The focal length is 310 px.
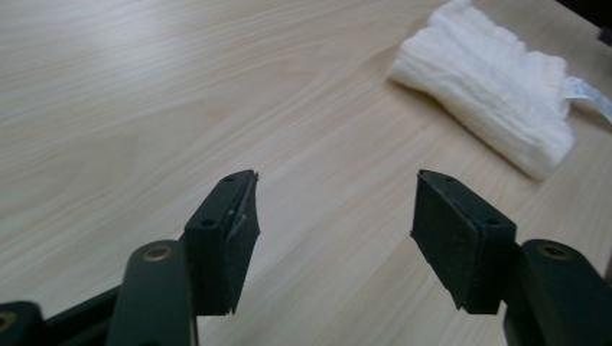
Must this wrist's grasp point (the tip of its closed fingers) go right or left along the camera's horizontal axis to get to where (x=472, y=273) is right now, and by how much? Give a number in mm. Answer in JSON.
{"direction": "right", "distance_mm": 28}

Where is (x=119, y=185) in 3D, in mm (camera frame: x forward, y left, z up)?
(164, 98, -7)

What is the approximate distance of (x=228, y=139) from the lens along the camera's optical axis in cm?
19.5

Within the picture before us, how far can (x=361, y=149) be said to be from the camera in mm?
216

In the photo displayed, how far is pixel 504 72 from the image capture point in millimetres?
269

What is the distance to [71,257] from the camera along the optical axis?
5.57 inches

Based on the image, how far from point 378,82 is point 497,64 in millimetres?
114

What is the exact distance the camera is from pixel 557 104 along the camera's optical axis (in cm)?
27.0

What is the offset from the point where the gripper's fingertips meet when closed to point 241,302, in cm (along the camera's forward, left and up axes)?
(3.7, 4.1, -5.6)

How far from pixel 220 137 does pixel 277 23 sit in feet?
0.43

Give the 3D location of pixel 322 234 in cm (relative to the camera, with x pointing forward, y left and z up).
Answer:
(17.7, -1.0, -3.5)

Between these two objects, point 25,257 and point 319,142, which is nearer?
point 25,257

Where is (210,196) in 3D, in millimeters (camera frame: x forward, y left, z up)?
(84, 26, -7)

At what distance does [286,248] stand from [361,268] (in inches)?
1.70

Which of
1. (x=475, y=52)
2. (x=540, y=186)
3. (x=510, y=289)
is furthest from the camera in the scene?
(x=475, y=52)

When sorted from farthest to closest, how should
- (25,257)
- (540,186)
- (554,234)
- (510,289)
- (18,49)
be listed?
1. (540,186)
2. (554,234)
3. (18,49)
4. (25,257)
5. (510,289)

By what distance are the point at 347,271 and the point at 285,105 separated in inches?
4.67

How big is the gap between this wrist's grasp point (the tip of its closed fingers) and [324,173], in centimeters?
8.6

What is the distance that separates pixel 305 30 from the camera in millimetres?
270

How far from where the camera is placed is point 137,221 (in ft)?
0.51

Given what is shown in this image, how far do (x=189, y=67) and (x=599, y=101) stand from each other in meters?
0.36

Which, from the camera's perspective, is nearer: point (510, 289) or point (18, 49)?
point (510, 289)

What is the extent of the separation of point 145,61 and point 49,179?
0.322 feet

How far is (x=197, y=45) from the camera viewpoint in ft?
0.76

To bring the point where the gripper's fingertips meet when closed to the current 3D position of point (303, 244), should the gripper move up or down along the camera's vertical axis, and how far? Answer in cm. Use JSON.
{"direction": "down", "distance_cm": 3.3}

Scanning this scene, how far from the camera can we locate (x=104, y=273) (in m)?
0.14
